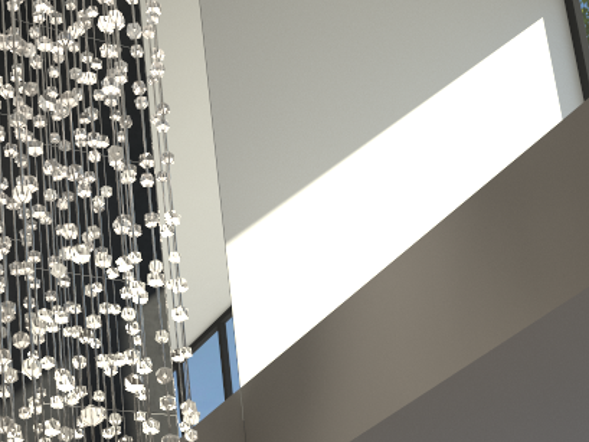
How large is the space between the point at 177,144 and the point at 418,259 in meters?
1.72

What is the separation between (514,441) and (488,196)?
1083mm

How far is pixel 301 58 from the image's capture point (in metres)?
6.13

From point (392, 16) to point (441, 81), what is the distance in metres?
0.40

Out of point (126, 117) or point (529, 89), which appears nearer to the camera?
point (126, 117)

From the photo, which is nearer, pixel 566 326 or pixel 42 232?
pixel 566 326

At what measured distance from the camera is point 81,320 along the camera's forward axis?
4842mm

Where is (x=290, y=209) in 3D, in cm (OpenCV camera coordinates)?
(-2, -4, 565)

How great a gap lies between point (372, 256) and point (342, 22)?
1.26 m

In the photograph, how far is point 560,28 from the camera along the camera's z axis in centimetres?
726

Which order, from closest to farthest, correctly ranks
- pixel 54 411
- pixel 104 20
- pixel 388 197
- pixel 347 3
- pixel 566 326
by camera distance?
pixel 104 20 < pixel 566 326 < pixel 54 411 < pixel 388 197 < pixel 347 3

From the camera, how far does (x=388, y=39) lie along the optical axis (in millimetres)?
6494

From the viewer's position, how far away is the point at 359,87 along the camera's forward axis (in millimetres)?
6233

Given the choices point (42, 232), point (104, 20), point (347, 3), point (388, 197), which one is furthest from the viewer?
point (347, 3)

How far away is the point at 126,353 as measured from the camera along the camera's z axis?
3165mm

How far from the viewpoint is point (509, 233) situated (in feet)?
12.2

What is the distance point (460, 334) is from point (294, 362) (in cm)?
102

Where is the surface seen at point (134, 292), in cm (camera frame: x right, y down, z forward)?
(-43, 19, 339)

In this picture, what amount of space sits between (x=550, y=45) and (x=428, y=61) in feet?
3.05

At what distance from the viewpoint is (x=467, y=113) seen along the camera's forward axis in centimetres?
654

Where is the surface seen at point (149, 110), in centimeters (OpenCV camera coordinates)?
(-62, -45, 552)

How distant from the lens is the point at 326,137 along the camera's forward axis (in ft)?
19.6

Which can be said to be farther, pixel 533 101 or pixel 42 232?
pixel 533 101
